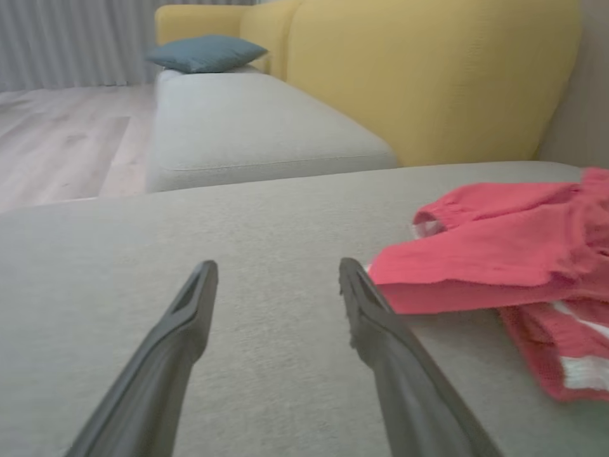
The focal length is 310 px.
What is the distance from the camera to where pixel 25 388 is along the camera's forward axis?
17.4cm

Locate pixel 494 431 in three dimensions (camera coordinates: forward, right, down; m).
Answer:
(0.189, 0.116, 0.124)

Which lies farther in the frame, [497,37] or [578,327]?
[497,37]

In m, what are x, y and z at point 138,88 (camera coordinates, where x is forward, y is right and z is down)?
(2.937, -1.631, -1.384)

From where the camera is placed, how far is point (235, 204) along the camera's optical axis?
0.387 m

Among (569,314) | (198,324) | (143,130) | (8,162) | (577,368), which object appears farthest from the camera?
(143,130)

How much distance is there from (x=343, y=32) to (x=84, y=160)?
4.179 feet

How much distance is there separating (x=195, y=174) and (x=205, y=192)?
0.177 m

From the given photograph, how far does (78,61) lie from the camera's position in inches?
111.31

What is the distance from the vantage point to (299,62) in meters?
1.360

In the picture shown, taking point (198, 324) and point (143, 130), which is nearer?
point (198, 324)

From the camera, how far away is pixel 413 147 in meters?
0.750

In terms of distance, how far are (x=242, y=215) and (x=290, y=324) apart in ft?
0.551

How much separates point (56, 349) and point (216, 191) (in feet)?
0.897

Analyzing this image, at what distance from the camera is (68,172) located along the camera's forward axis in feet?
4.199

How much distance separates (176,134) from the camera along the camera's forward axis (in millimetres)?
687

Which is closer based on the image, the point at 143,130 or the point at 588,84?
the point at 588,84

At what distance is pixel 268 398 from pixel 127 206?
306 millimetres

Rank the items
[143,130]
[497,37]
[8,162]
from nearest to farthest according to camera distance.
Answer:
[497,37]
[8,162]
[143,130]

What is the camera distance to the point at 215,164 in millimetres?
597

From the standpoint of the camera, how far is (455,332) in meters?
0.242

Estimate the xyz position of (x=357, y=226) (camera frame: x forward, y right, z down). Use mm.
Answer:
(347, 57, -2)

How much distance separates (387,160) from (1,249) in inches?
27.46
